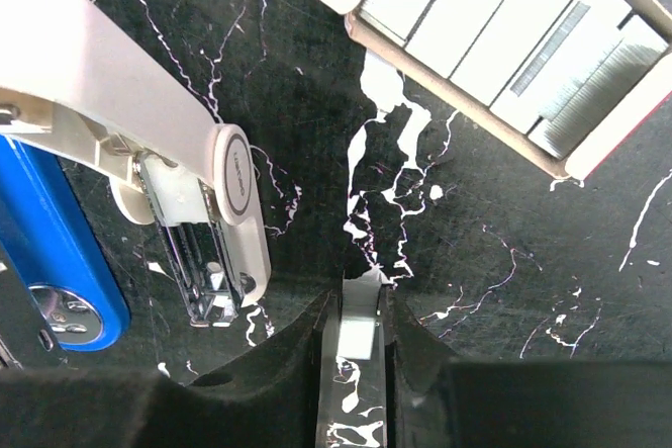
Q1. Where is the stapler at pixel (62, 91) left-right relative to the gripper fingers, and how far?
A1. Probably 3 cm left.

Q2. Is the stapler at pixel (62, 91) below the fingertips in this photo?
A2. No.

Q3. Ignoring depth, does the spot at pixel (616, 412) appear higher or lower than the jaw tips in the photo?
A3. In the photo, the spot at pixel (616, 412) appears lower than the jaw tips.

